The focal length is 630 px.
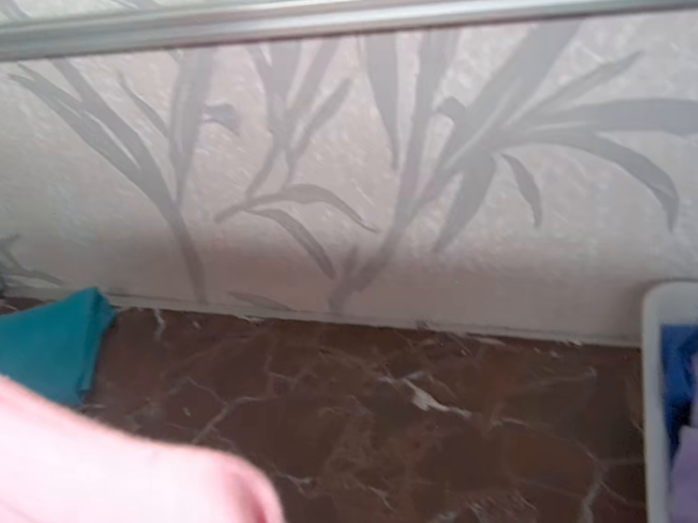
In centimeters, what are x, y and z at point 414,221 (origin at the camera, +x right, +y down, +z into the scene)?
(6.9, -4.3, 75.2)

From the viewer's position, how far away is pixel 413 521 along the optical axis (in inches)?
24.56

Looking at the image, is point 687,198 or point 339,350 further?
point 339,350

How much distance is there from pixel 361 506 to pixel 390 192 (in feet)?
1.05

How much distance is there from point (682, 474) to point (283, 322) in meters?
0.48

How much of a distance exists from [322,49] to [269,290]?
345 millimetres

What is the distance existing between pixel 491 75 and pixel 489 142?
0.07m

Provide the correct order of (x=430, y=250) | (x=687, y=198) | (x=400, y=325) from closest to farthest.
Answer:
(x=687, y=198)
(x=430, y=250)
(x=400, y=325)

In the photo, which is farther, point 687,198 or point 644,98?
point 687,198

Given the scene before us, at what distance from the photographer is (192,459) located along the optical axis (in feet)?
0.34

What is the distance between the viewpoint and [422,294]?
2.685 feet

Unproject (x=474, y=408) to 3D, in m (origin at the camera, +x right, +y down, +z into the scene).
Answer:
(0.130, 0.150, 0.712)

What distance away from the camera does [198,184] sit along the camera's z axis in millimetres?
783

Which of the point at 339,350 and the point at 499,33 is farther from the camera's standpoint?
the point at 339,350

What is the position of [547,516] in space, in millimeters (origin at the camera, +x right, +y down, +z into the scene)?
(178, 222, 619)

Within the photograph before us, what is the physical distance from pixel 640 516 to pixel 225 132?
1.815ft

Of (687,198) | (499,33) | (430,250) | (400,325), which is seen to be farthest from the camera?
(400,325)

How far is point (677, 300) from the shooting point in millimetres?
659

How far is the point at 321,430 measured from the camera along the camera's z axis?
2.325 ft

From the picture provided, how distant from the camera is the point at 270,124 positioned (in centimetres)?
70.8

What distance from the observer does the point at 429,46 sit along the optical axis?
62.0 cm

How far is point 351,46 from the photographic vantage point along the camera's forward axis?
24.98 inches

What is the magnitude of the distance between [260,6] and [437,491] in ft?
1.58
